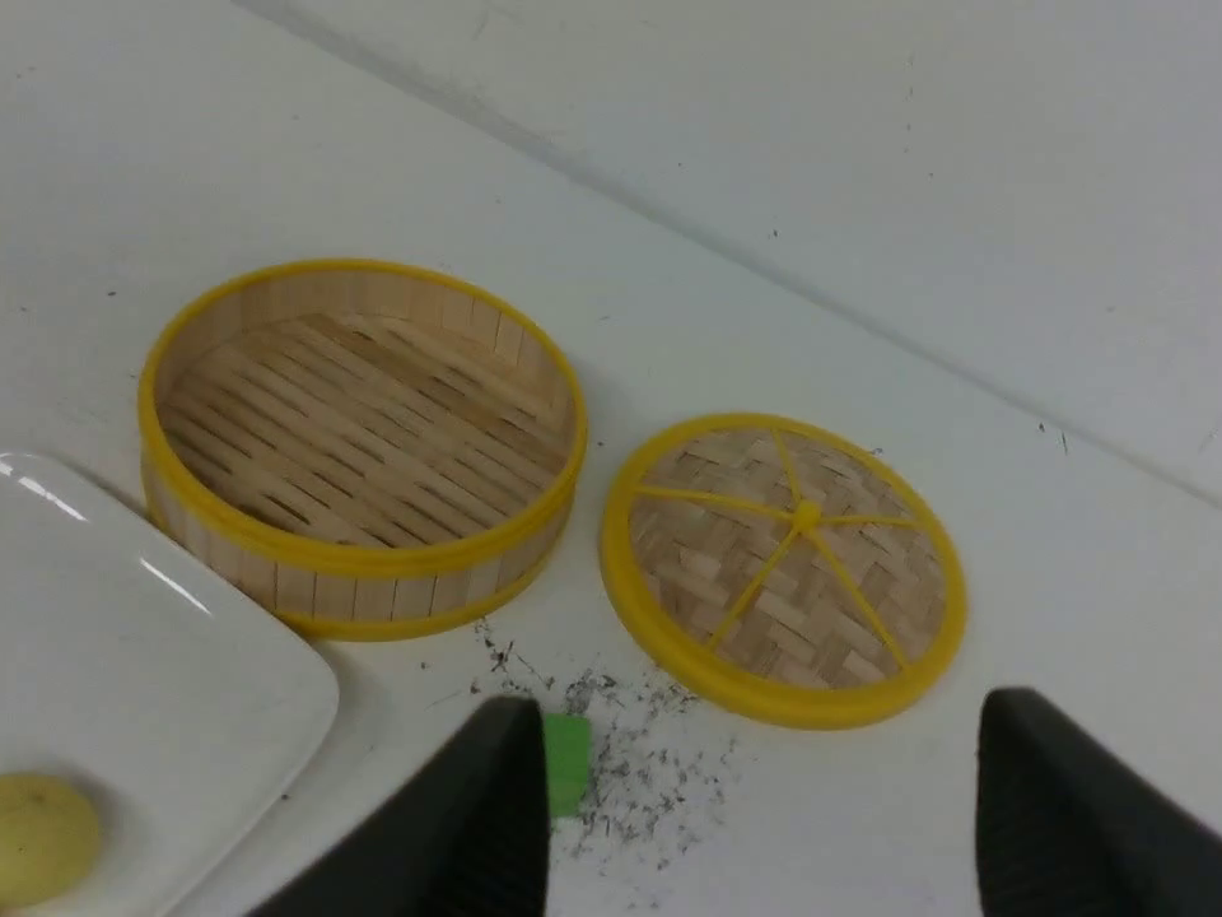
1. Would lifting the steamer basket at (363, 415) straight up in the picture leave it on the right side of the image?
no
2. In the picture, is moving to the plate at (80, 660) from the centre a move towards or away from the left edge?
towards
